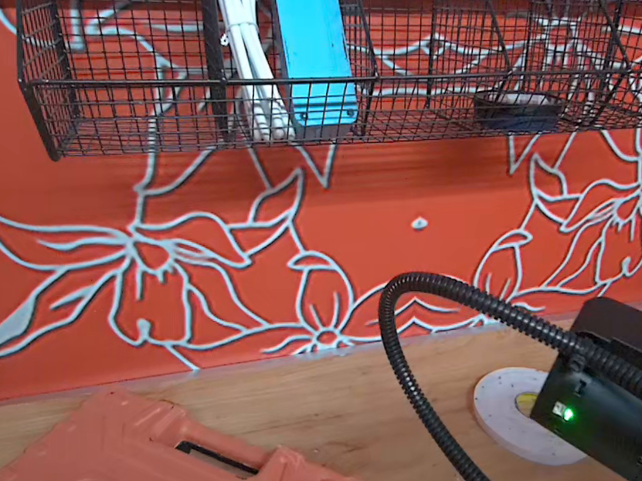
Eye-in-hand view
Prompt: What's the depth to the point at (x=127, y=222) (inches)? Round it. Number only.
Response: 22

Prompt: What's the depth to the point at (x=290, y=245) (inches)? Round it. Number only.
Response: 24

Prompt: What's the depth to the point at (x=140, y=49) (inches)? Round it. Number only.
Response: 19

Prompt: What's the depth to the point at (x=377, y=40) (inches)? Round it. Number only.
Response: 21

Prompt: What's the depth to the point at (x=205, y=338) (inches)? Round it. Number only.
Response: 24

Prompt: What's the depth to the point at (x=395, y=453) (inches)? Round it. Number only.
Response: 19

